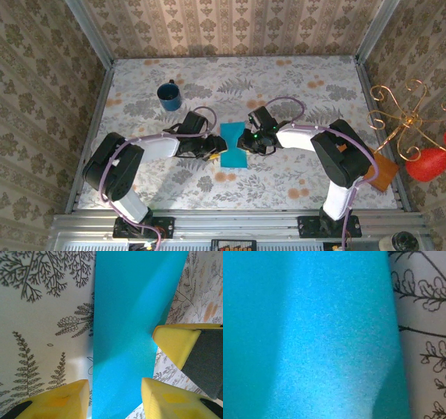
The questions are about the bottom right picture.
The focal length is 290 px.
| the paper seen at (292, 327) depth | 9 centimetres. |
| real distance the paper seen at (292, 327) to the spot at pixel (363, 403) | 3 centimetres. |
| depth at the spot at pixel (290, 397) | 10 centimetres. |
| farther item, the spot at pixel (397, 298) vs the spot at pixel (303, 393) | The spot at pixel (303, 393). |
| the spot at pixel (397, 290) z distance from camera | 7 centimetres. |
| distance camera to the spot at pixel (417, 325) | 7 centimetres. |
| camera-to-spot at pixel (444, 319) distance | 7 centimetres. |
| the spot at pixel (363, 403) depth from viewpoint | 8 centimetres. |
